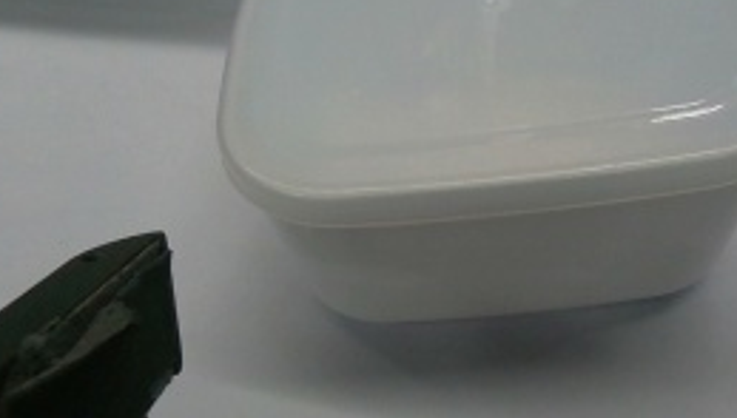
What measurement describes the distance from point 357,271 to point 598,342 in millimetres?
68

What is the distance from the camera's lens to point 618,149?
114 mm

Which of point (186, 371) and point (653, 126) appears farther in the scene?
point (186, 371)

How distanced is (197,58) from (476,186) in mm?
184

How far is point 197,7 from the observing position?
0.289 meters

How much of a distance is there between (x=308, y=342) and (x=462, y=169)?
81mm

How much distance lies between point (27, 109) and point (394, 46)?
0.190 meters

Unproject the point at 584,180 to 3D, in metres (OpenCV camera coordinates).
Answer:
(0.041, -0.005, 0.114)

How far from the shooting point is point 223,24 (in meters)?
0.277

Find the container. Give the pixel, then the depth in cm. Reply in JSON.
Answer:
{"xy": [516, 89], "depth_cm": 12.7}

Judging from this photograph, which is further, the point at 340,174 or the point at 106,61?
the point at 106,61

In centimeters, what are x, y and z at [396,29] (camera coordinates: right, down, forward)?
(0.7, -4.2, 14.4)

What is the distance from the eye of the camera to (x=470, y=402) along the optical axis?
155 millimetres

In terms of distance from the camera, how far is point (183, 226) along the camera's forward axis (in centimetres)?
21.1

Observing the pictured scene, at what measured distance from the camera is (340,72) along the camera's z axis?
13.9 centimetres

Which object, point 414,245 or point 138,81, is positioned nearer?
point 414,245

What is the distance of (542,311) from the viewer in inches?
6.60

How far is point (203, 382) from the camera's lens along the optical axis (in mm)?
175
